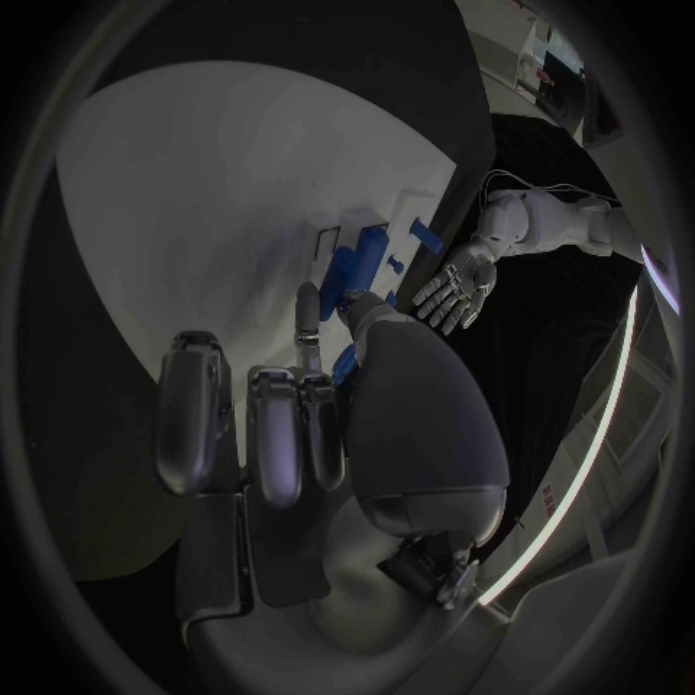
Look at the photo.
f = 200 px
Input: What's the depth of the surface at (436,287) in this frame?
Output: 345 mm
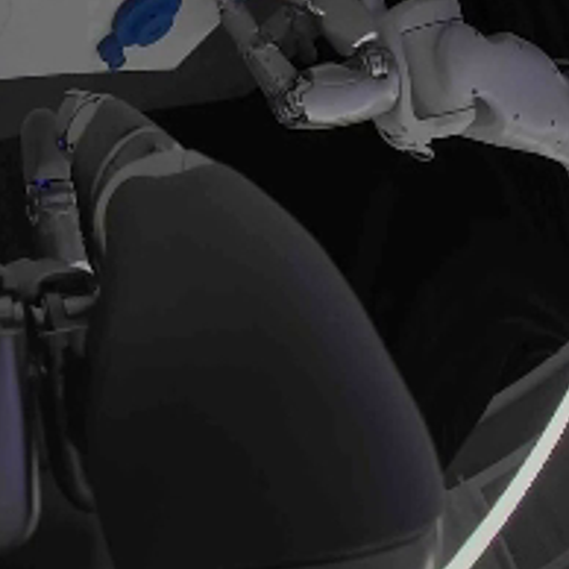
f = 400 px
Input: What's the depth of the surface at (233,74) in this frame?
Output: 619 mm
